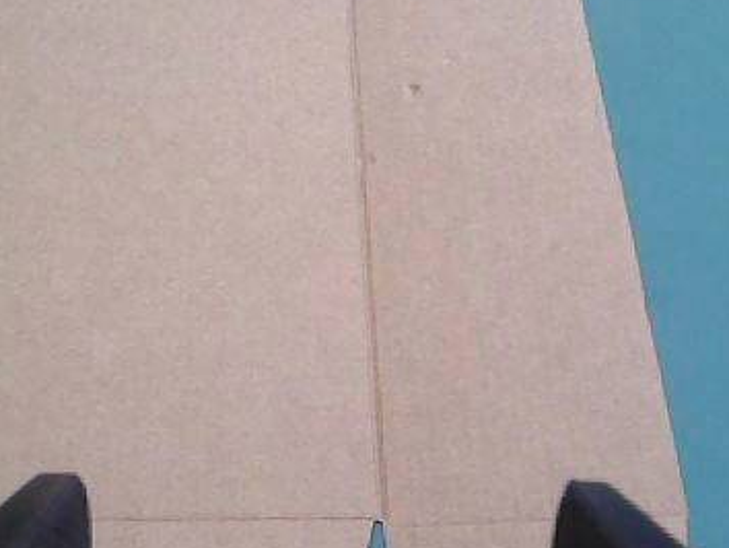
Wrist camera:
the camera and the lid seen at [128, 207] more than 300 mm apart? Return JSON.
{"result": true}
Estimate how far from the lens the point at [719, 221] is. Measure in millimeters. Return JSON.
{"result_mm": 393}
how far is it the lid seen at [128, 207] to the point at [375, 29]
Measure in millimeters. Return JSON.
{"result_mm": 135}
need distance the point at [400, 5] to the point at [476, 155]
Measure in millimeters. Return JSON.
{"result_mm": 86}
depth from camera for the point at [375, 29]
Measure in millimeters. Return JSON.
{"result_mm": 445}
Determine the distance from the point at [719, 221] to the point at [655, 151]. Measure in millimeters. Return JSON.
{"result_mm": 38}
